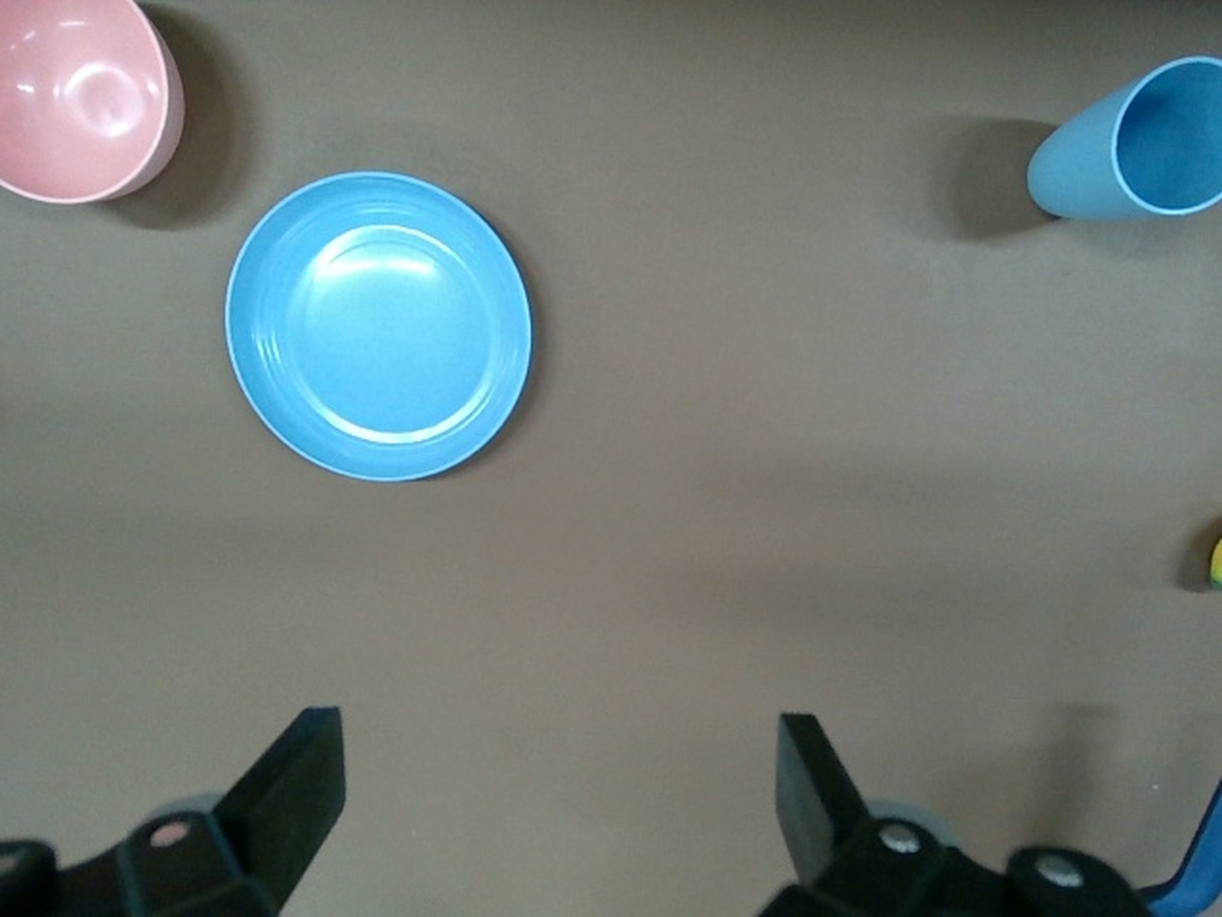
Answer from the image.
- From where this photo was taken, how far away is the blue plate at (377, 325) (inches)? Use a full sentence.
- The blue plate at (377, 325) is at a depth of 19.6 in.
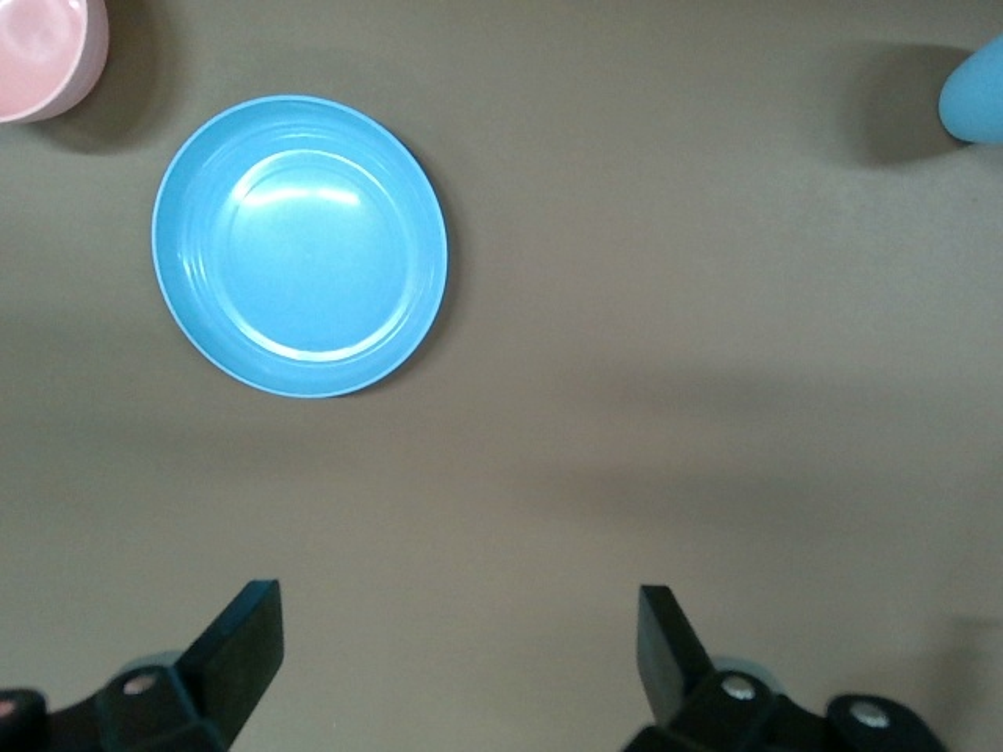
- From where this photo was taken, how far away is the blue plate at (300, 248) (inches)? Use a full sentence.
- The blue plate at (300, 248) is at a depth of 16.7 in.
